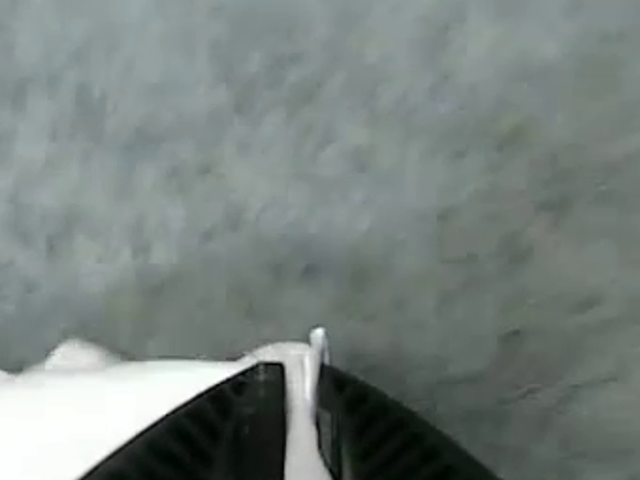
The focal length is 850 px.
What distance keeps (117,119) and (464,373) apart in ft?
0.273

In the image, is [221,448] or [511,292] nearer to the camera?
[221,448]

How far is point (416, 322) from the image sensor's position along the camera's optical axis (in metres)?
0.168

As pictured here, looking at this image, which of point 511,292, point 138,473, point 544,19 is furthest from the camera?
point 511,292

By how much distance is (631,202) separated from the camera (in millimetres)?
159

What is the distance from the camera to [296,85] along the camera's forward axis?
0.149 metres

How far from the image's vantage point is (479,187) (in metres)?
0.157

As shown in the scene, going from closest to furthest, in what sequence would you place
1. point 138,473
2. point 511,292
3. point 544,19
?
point 138,473
point 544,19
point 511,292

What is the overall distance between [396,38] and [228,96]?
0.101ft

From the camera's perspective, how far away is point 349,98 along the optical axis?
15.0 centimetres

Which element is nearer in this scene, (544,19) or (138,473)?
(138,473)

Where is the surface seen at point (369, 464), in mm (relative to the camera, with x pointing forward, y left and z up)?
(105, -6, -27)

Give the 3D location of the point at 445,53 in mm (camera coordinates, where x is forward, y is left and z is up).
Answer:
(147, -22, 32)

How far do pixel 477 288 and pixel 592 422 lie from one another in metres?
0.040

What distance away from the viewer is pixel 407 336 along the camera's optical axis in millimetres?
169

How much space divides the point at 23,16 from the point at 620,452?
0.472ft

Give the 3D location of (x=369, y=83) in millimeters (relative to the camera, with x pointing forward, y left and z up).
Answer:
(149, -9, 27)

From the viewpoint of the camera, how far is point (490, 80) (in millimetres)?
149

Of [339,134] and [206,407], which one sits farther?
[339,134]

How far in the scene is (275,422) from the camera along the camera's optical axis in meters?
0.116

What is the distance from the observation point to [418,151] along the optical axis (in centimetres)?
15.4

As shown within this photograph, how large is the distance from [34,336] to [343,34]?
0.271 ft
